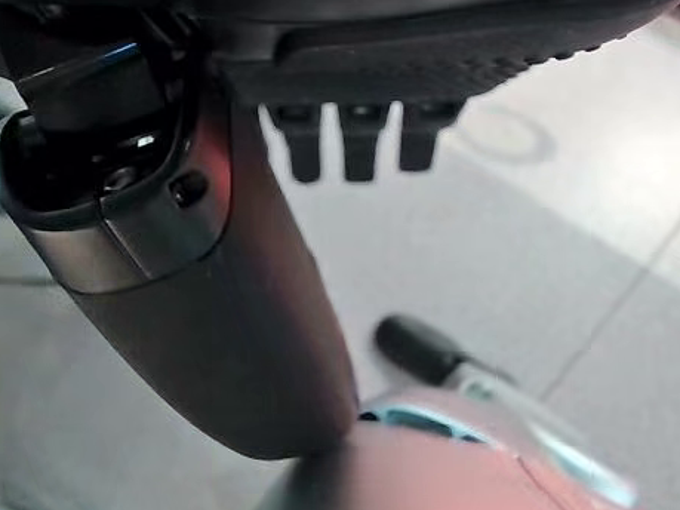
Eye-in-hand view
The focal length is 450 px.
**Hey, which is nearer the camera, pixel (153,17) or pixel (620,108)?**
pixel (153,17)

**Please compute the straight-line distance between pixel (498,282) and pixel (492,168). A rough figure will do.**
15 cm

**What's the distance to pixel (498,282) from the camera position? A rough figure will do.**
61 cm

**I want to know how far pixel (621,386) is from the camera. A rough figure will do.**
58 cm

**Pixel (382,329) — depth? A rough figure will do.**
61 cm

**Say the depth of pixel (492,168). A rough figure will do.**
62 cm

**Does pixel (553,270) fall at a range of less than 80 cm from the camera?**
yes

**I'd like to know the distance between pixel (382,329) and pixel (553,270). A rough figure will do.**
23 cm

